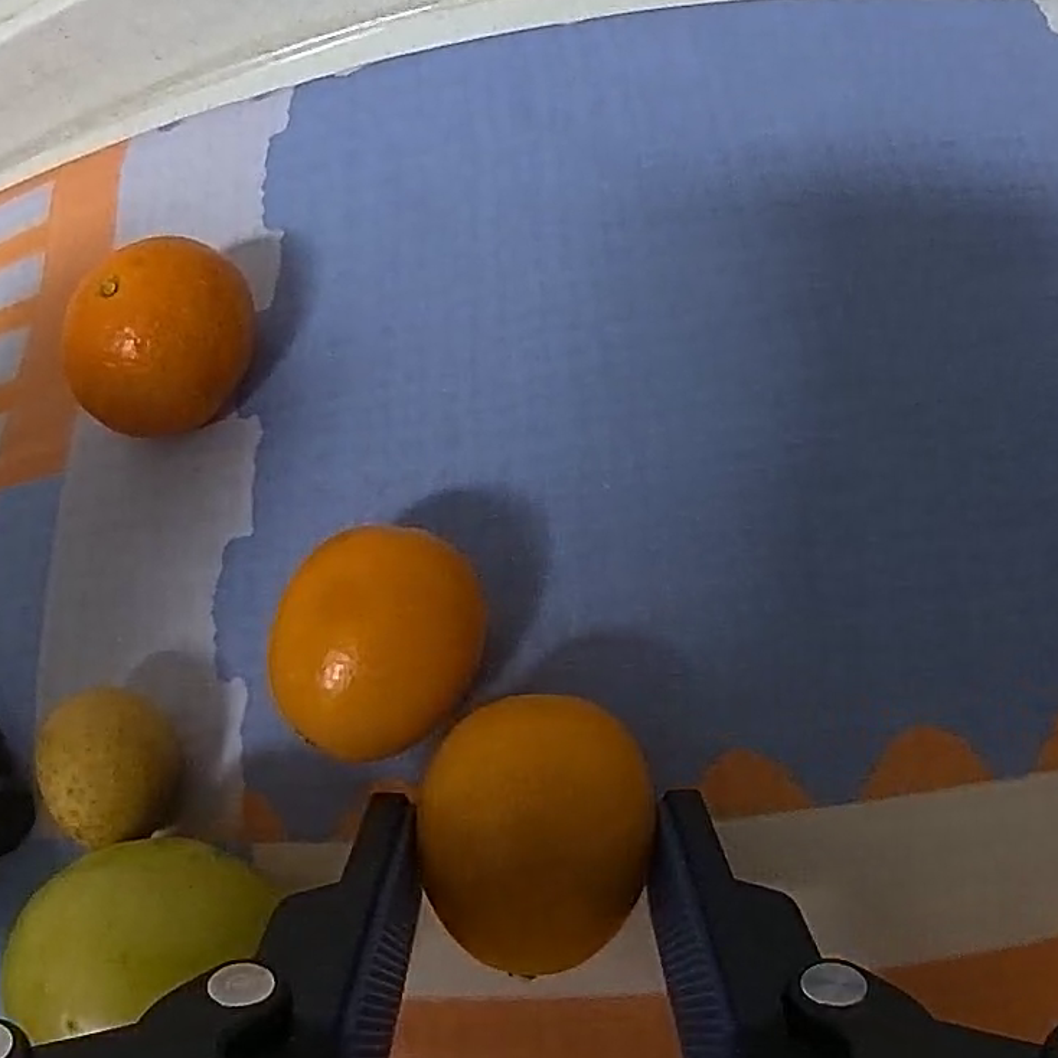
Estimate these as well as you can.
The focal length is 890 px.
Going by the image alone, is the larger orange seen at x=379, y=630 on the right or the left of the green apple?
Right.
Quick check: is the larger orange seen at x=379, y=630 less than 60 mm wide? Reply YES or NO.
YES.
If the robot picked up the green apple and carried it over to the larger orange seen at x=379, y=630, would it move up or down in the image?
Up.
